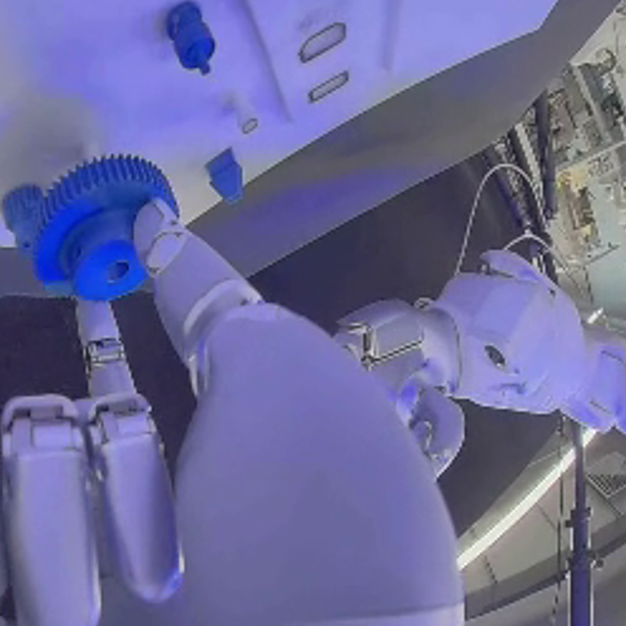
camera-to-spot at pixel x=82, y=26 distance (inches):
3
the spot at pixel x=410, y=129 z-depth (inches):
13
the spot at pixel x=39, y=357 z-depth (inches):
22
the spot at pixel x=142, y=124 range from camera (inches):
5
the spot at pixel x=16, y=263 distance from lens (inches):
6
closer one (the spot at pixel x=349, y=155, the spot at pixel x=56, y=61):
spot at pixel x=56, y=61
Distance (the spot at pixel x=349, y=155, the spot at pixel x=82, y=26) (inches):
11
